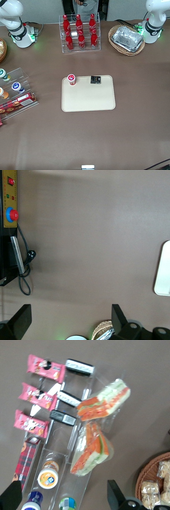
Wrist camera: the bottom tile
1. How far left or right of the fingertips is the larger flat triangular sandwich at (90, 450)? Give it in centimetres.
right 4.2
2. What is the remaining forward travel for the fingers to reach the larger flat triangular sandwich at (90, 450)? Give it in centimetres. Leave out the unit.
16.0
